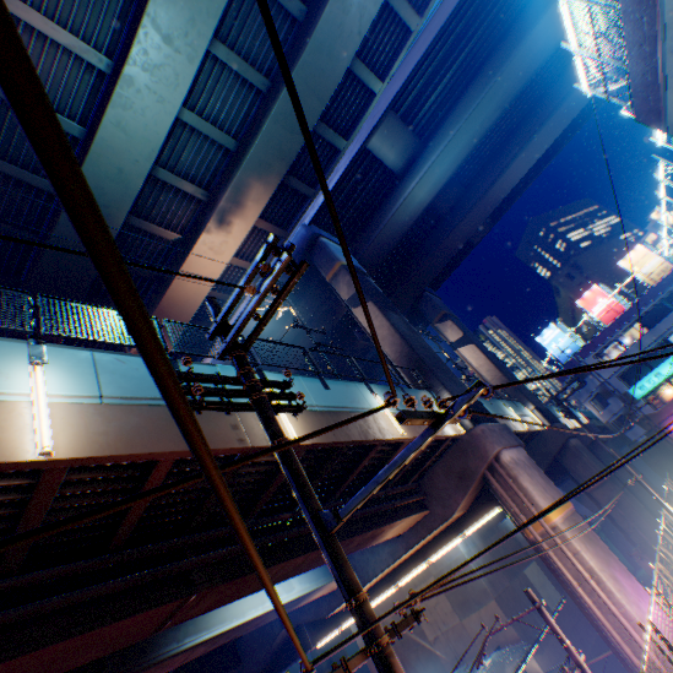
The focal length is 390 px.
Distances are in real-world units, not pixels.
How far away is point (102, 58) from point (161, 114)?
2.40m

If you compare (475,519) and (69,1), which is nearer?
(69,1)

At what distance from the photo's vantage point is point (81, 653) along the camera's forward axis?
807 cm

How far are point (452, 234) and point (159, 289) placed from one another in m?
22.1

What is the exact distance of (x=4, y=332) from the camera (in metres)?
19.5

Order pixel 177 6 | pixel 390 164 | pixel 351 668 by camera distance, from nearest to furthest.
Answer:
pixel 351 668, pixel 177 6, pixel 390 164

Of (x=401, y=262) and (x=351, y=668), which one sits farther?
(x=401, y=262)

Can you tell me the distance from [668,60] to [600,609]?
16.9m

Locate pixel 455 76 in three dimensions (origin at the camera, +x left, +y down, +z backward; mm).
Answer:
(-7242, -15617, -24024)

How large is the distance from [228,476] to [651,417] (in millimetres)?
44394

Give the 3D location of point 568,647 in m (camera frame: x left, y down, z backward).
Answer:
(-6.01, 8.06, -9.63)

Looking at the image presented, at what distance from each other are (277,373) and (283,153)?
12394 mm

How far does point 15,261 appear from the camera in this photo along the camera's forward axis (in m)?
18.4

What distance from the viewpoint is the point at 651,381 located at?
124ft

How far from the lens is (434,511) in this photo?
668 inches

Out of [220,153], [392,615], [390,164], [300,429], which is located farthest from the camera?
[392,615]

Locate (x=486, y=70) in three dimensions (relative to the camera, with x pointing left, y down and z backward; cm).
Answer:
(-911, -1602, -2402)

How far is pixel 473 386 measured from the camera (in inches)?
127

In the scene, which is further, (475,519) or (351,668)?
(475,519)

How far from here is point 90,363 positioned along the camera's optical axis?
7.70 meters

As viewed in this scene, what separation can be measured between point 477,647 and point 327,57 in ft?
111

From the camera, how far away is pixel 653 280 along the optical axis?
40.8 m

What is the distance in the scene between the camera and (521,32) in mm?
22906
